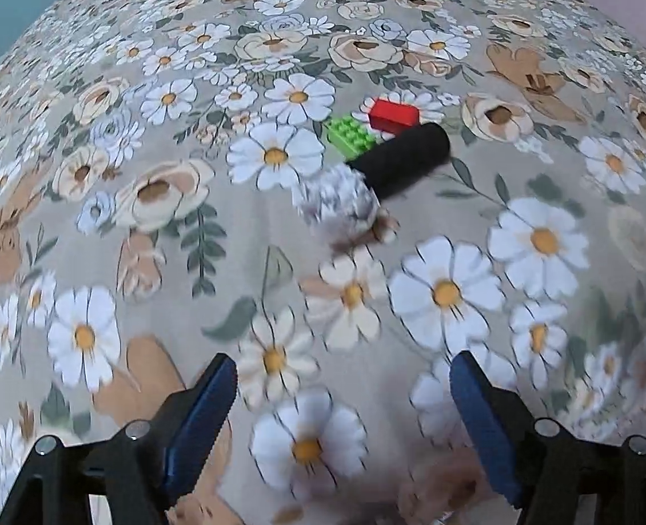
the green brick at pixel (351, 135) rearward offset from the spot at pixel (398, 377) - 0.078 m
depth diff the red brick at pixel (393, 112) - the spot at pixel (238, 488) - 0.103 m
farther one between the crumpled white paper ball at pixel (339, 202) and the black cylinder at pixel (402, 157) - the black cylinder
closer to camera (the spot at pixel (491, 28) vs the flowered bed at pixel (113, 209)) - the flowered bed at pixel (113, 209)
